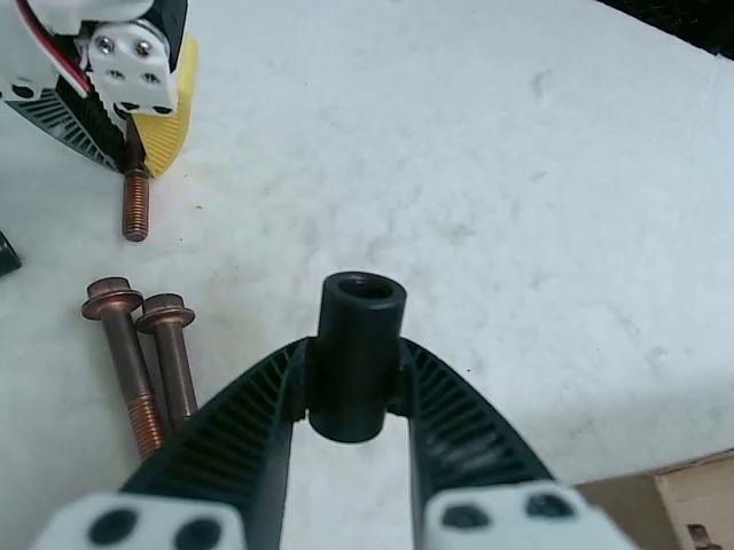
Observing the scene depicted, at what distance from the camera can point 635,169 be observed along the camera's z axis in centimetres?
29.8

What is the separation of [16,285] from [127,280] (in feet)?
0.131

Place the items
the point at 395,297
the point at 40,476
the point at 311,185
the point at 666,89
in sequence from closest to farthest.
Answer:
the point at 395,297, the point at 40,476, the point at 311,185, the point at 666,89

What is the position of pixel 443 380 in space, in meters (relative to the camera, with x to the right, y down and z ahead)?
(0.014, 0.023, 0.111)

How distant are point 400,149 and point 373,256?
0.226 ft

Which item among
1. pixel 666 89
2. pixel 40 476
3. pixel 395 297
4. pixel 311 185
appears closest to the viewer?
pixel 395 297

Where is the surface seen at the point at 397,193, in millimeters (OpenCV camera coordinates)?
(10, -41, 256)

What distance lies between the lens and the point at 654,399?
228 millimetres

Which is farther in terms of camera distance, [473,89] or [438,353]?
[473,89]

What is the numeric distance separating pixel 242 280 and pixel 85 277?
0.060m

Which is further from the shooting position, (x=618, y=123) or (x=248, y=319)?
(x=618, y=123)

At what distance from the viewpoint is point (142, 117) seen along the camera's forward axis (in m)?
0.190

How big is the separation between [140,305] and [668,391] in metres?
0.224

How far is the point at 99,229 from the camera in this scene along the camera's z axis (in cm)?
21.7

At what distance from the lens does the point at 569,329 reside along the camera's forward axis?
236 mm

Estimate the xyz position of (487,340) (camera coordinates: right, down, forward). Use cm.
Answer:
(4.8, 2.9, 22.6)

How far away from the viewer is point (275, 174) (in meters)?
0.248

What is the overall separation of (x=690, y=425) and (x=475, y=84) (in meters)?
0.212

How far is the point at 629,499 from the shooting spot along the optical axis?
0.167 meters

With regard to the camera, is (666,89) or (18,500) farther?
(666,89)

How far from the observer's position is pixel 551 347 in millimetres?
230

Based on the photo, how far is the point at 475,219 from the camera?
0.842ft

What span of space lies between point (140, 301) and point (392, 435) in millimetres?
106
